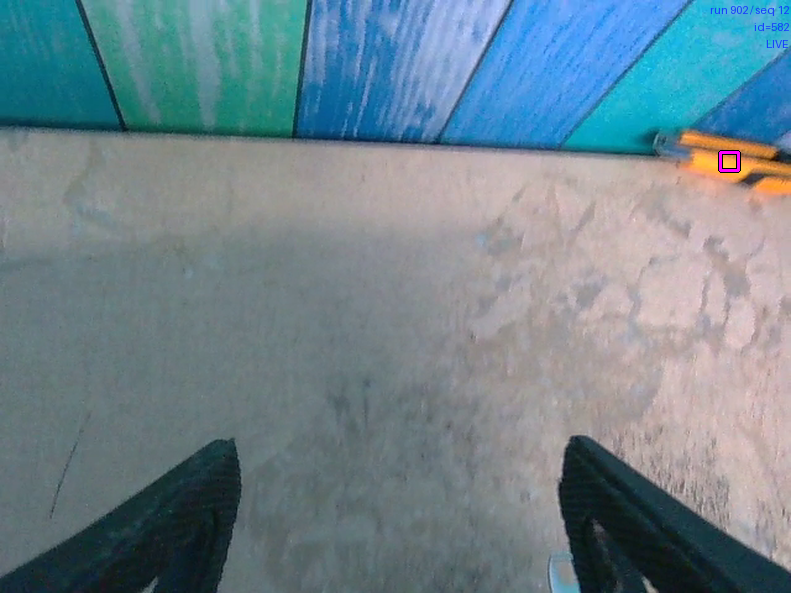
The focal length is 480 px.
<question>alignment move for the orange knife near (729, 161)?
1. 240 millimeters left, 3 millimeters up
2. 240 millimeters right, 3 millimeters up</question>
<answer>2.</answer>
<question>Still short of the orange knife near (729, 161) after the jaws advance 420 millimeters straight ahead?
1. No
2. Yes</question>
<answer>1.</answer>
